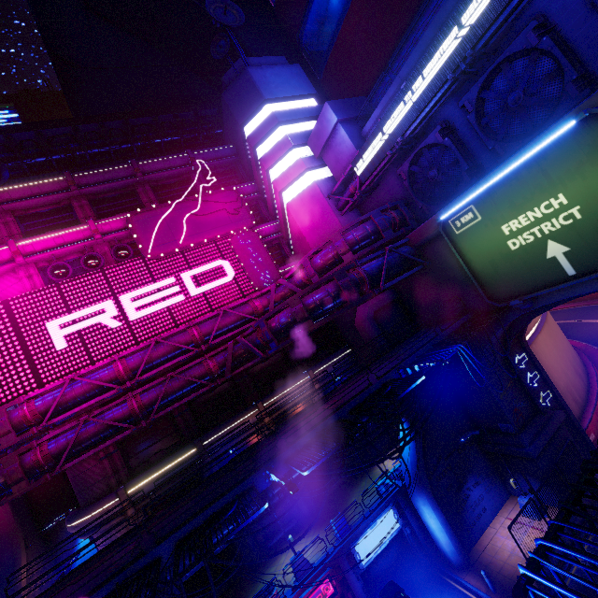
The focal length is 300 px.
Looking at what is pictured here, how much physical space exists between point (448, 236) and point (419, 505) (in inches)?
643

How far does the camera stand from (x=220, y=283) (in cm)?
2462

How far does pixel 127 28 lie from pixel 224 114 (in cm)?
2565

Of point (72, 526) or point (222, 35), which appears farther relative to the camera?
point (222, 35)

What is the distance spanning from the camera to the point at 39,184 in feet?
75.7

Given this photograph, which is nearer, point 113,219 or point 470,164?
point 470,164

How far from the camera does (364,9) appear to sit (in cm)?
2492

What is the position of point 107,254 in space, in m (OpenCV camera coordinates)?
(-15.30, -3.55, 23.94)

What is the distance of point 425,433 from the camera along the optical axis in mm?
19828

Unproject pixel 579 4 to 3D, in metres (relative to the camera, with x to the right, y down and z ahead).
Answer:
(11.22, -11.79, 11.95)

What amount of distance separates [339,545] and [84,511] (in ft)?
52.1

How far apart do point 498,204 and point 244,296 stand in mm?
18216

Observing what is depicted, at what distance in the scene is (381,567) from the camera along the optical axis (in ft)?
61.2

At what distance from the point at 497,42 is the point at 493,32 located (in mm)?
1263

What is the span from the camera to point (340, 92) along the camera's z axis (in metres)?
30.2

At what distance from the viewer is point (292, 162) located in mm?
26906

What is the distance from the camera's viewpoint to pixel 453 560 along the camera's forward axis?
17750mm

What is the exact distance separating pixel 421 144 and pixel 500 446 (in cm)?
1992

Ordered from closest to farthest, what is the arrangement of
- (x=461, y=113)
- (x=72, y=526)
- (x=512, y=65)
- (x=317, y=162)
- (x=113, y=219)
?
(x=512, y=65), (x=461, y=113), (x=72, y=526), (x=113, y=219), (x=317, y=162)

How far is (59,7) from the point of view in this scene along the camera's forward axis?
3847 cm

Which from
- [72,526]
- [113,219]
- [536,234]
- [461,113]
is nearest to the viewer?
[536,234]

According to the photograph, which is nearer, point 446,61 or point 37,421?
point 446,61

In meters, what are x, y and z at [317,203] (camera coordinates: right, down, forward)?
(1.58, -8.28, 25.86)
